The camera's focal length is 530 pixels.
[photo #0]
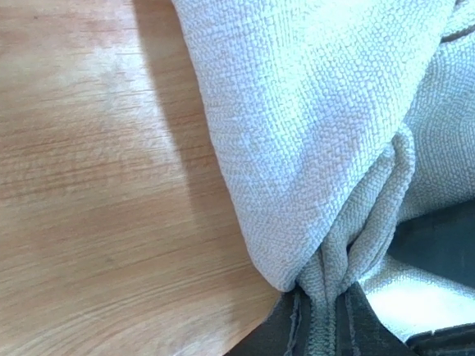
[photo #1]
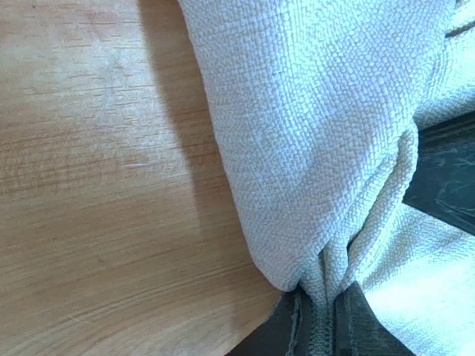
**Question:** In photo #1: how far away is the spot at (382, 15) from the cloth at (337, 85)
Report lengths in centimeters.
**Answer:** 1.8

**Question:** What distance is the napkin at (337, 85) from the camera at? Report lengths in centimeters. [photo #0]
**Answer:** 10.9

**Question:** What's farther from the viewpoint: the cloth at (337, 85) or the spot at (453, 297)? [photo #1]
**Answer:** spot at (453, 297)

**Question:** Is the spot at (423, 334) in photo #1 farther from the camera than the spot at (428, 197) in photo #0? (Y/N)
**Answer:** Y.

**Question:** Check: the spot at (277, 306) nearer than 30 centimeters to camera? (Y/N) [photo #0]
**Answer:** Y.

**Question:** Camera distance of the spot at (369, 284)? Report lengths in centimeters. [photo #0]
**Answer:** 14.1

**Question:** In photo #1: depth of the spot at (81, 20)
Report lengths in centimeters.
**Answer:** 10.7

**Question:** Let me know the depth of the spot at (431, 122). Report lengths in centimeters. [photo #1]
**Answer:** 12.6

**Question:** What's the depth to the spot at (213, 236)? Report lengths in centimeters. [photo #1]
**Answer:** 13.3

